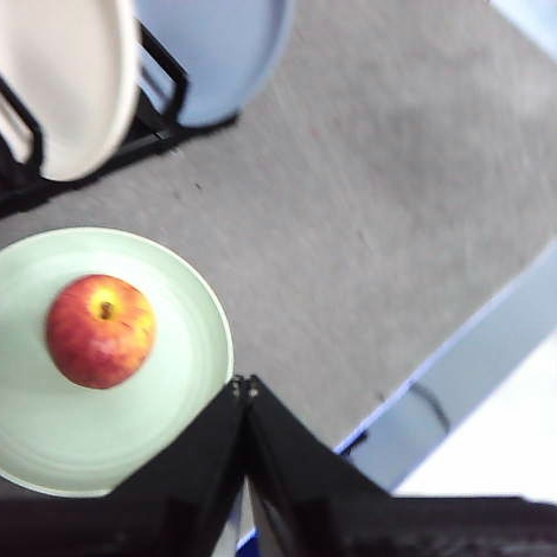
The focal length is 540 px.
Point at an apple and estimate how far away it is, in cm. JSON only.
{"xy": [100, 320], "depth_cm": 34.5}
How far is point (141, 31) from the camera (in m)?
0.48
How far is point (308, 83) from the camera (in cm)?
62.7
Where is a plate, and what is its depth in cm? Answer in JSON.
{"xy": [58, 437], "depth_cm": 36.4}
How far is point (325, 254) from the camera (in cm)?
50.9
